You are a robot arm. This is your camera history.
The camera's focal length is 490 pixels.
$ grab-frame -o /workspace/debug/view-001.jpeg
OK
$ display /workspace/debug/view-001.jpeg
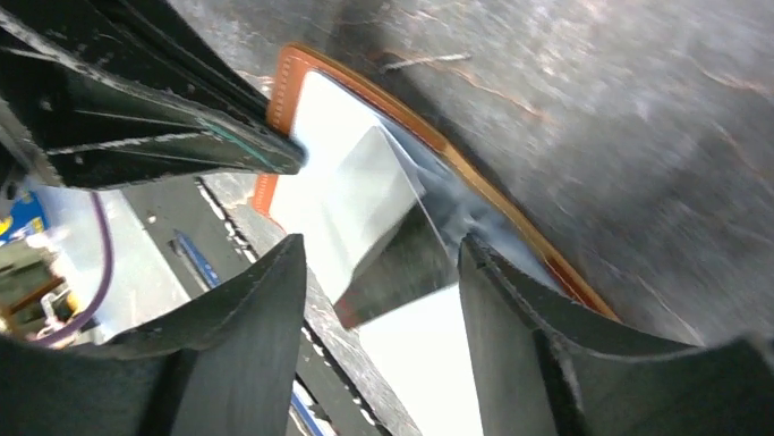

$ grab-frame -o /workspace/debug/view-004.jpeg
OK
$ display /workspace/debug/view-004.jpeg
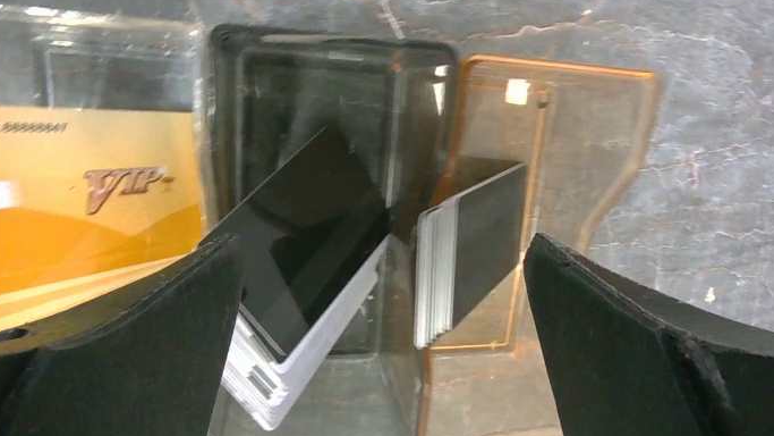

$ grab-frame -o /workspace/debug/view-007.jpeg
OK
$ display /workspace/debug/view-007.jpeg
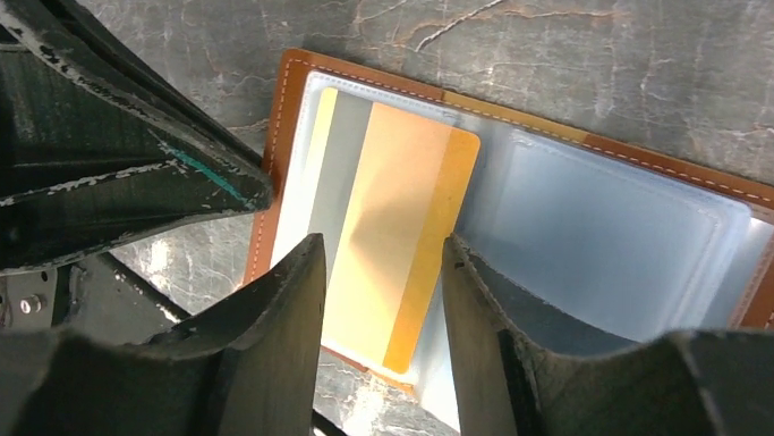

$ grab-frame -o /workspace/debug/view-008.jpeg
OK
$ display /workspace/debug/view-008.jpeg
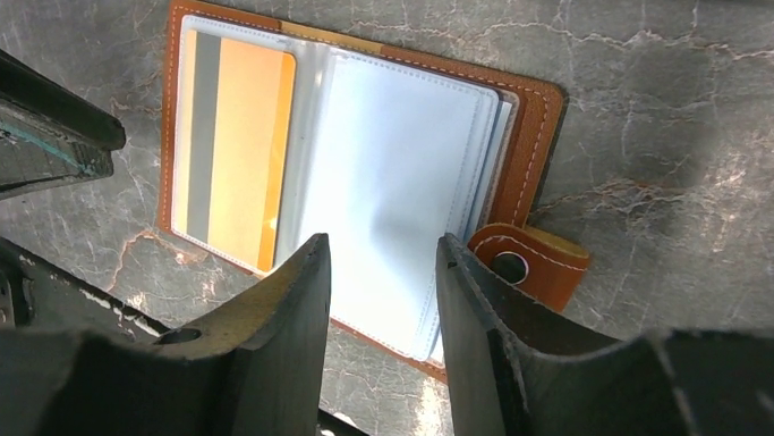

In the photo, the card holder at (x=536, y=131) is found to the right of the gripper.
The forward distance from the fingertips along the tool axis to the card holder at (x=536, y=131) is 2.0 centimetres.
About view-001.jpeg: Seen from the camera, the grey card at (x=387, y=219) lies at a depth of 16.4 centimetres.
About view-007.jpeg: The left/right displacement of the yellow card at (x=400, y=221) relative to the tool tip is 0.5 centimetres to the right.
